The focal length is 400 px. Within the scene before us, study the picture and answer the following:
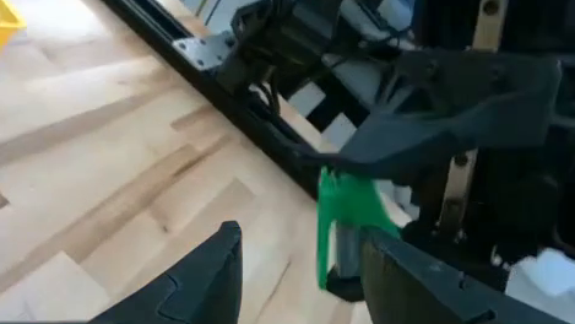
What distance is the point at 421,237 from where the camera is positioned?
184mm

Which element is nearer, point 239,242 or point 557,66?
point 239,242

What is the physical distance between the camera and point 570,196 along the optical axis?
160mm

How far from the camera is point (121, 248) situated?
0.273m

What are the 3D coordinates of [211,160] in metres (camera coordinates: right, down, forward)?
(-0.080, -0.002, 0.414)

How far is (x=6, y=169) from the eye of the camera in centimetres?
25.3

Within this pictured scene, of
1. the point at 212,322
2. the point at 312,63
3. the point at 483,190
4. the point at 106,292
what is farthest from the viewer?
the point at 312,63

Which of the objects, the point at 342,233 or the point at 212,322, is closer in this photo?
the point at 212,322

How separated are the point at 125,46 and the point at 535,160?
0.426 metres

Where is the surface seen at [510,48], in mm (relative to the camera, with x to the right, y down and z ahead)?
(87, -44, 161)

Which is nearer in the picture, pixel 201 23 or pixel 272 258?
pixel 272 258

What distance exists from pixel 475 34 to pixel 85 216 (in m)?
0.258

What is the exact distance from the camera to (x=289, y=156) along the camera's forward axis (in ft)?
1.629

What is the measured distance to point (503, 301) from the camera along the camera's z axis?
0.066 metres

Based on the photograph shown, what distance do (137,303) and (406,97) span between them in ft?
0.434

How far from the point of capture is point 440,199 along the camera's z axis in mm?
181

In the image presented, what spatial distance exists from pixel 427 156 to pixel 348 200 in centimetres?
3.1

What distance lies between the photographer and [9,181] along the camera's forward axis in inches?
9.80

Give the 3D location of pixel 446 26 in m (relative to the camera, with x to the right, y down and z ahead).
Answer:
(0.069, -0.059, 0.178)

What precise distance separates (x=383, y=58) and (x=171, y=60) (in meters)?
0.439

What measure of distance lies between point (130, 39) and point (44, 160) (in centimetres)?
23.8

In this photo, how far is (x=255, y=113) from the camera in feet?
1.734

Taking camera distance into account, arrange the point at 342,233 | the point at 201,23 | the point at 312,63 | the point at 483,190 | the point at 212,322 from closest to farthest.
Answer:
the point at 212,322 < the point at 342,233 < the point at 483,190 < the point at 312,63 < the point at 201,23
